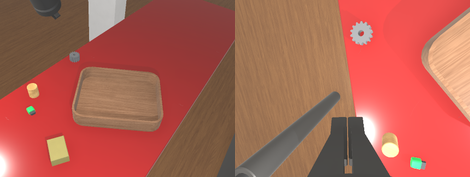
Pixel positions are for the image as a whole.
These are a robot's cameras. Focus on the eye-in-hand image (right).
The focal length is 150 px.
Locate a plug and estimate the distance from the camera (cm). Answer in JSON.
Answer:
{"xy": [417, 163], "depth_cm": 31.6}

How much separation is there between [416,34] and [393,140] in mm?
200

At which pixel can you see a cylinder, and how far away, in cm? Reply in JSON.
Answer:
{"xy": [389, 145], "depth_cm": 29.1}

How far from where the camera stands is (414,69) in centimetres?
28.9

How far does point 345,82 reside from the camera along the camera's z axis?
1197mm

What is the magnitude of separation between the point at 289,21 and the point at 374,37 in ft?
3.64

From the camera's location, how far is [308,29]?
1.16 m

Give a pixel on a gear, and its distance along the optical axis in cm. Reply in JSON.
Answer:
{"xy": [358, 31], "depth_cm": 27.0}

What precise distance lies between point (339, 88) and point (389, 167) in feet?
2.97

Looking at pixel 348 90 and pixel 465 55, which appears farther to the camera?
pixel 348 90

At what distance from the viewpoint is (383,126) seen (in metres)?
0.33

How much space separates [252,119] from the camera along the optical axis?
57.82 inches

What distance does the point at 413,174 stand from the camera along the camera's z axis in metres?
0.34

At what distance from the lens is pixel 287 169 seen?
152.8 centimetres

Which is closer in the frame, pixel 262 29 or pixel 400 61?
pixel 400 61

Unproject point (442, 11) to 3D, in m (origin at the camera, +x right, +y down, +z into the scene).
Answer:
(0.150, -0.127, 0.260)

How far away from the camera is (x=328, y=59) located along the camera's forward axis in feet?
3.87

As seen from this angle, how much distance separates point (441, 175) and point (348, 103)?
3.056 feet

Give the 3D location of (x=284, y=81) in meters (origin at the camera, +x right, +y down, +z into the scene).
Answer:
(-0.591, -0.061, 1.302)
